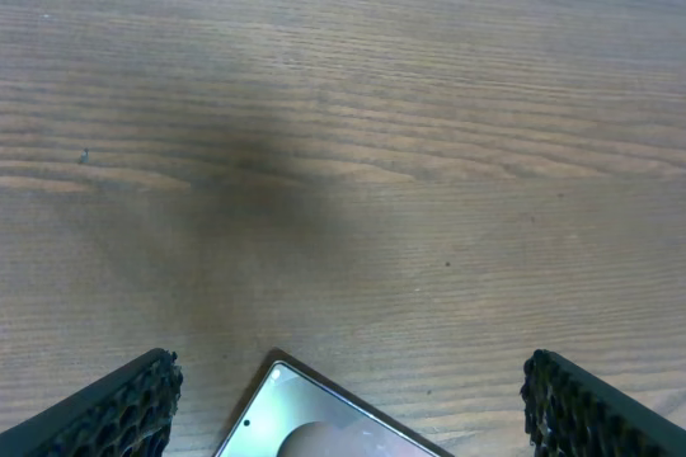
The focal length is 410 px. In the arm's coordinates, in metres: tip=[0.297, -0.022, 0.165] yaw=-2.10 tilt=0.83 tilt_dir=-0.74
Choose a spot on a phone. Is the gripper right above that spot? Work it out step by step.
Phone: at (306, 419)
Spot straight below the gripper: (293, 377)
Offset right in the image: about 0.009 m
Offset up in the image: about -0.024 m
Image right, in the arm's axes = (cos(yaw), sin(yaw)) = (cos(-2.10), sin(-2.10)) = (-0.505, -0.863)
Image up, in the arm's axes = (-sin(yaw), cos(yaw)) = (0.863, -0.505)
Move = offset right * image right + offset up * image up = 0.009 * (-0.505, -0.863) + (-0.024) * (0.863, -0.505) = (-0.025, 0.004) m
Goal = tip + move = (0.297, -0.022) + (-0.025, 0.004) = (0.272, -0.018) m
Length of the move = sqrt((-0.025)^2 + 0.004^2) = 0.025 m
Lined up (within 0.02 m)? 0.025 >= 0.02, so no
